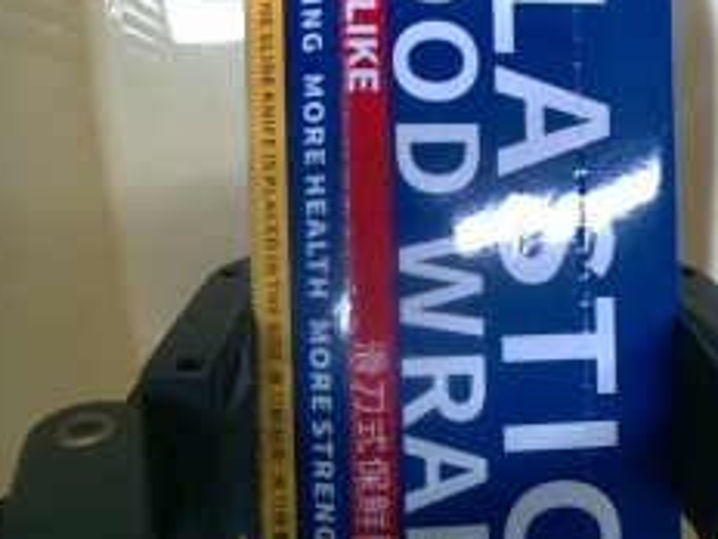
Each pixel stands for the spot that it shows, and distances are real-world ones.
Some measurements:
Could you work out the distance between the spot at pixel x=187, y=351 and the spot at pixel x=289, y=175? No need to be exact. About 2 centimeters.
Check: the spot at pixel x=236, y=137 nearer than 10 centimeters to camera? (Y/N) N.
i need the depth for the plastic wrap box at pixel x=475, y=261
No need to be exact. About 8 centimeters.
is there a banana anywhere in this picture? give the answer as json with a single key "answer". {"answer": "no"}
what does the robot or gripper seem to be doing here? it seems to be gripping or picking up a box of plastic food wrap.
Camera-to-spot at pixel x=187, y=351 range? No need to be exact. About 8 centimeters.
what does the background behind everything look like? it's a plain, shiny cream or beige surface with some light reflecting off it near the top.
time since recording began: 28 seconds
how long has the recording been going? it's been going for 28 seconds.
